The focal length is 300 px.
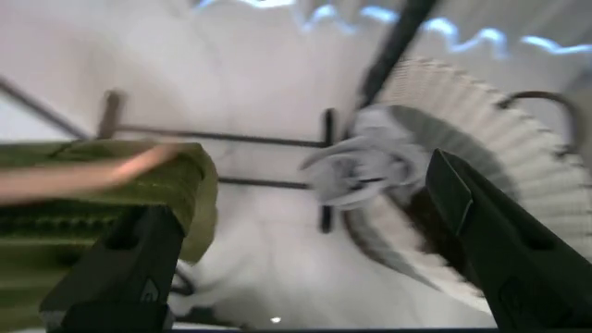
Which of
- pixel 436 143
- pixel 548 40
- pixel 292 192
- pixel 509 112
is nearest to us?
pixel 509 112

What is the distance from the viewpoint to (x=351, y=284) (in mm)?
883

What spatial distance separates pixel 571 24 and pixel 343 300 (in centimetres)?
125.5

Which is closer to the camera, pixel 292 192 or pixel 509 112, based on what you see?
pixel 509 112

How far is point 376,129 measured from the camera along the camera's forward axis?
1.611 feet

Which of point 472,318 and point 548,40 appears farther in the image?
point 548,40

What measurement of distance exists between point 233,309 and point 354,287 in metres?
0.36

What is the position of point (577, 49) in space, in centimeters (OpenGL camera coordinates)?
(114.3, 46.8, -118.9)

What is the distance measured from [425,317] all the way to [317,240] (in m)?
0.39

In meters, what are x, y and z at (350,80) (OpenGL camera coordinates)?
(0.205, 0.314, -1.094)

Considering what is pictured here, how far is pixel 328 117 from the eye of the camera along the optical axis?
1.01 metres

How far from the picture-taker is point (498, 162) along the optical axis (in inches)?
26.29

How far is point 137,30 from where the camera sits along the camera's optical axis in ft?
3.60

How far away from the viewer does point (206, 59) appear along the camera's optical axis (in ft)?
3.55

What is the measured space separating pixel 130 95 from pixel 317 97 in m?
0.65

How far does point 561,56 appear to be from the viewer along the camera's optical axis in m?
1.21

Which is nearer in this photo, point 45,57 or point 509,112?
point 509,112

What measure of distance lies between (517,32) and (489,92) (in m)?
0.81

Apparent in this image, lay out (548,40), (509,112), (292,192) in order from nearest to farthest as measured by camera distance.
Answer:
(509,112) → (292,192) → (548,40)

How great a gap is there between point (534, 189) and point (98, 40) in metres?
1.39

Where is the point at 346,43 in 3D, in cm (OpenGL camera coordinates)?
(20.1, 47.2, -114.6)

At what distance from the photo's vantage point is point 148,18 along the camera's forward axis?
44.05 inches

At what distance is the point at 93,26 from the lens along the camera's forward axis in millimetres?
1093
